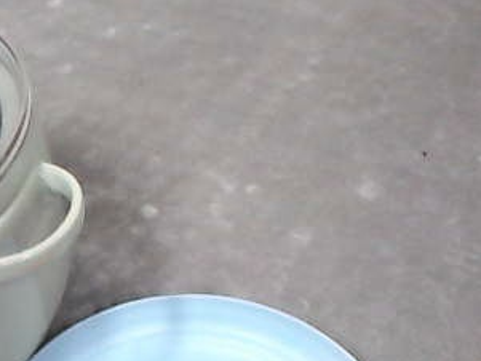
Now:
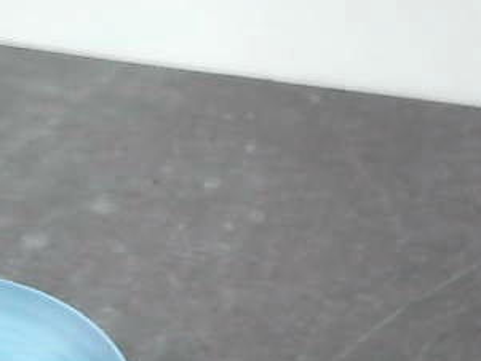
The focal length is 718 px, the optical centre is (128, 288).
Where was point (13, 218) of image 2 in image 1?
[279, 204]
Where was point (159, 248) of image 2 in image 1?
[427, 252]
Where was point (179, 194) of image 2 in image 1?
[452, 173]
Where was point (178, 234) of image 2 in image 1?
[448, 232]
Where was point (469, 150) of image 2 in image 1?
out of view
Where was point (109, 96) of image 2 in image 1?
[374, 17]
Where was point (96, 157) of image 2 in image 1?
[361, 116]
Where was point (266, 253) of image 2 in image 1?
out of view
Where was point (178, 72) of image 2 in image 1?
out of view
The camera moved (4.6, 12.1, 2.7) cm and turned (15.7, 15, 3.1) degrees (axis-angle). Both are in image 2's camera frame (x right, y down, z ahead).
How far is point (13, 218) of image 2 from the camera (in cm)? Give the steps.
Match in image 1: (279, 204)
Lens distortion: small
Corrected for the turn = (279, 204) rotated by (-15.7, -15, -3.1) degrees = (89, 400)
Shift in y = 400 - 218 = 182 px
Pixels from centre = 400 - 288 = 112 px
Depth = (focal length · move down - pixels from centre · move ahead) / shift = (718 · 12.1 - 112 · 2.7) / 182 = (8687.8 - 302.4) / 182 = 8385.4 / 182 = 46.1 cm
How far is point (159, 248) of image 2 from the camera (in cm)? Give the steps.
Match in image 1: (427, 252)
Lens distortion: small
Corrected for the turn = (427, 252) rotated by (-15.7, -15, -3.1) degrees = (230, 437)
Shift in y = 437 - 248 = 189 px
Pixels from centre = 437 - 288 = 149 px
Depth = (focal length · move down - pixels from centre · move ahead) / shift = (718 · 12.1 - 149 · 2.7) / 189 = (8687.8 - 402.3) / 189 = 8285.5 / 189 = 43.8 cm
